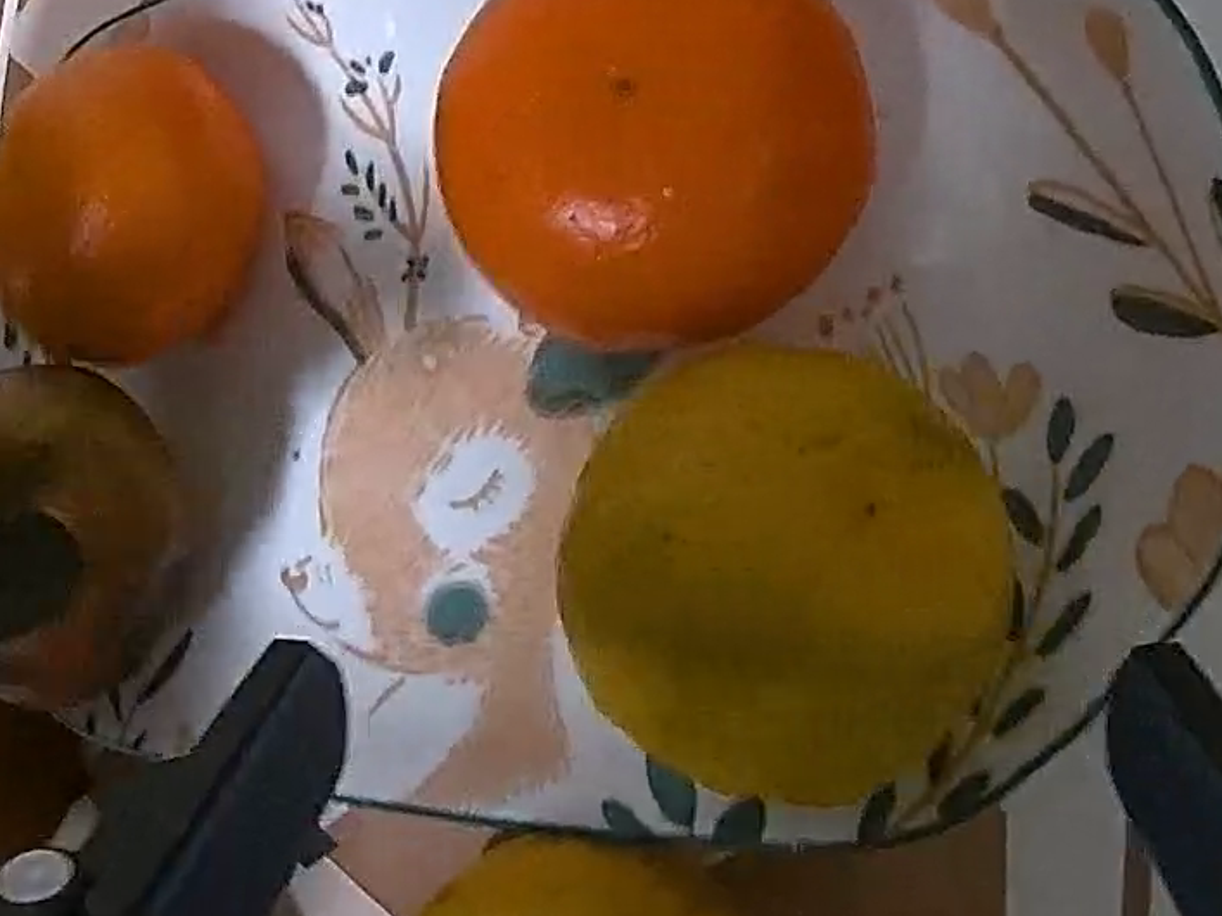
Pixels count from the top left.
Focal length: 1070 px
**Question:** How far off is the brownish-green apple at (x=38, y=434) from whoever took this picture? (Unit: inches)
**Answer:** 6.2 in

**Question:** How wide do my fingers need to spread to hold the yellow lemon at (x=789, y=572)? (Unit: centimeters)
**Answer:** 5.5 cm

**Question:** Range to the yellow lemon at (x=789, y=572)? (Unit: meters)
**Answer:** 0.114 m

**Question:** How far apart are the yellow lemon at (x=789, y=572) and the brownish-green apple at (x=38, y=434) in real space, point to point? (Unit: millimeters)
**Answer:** 134 mm

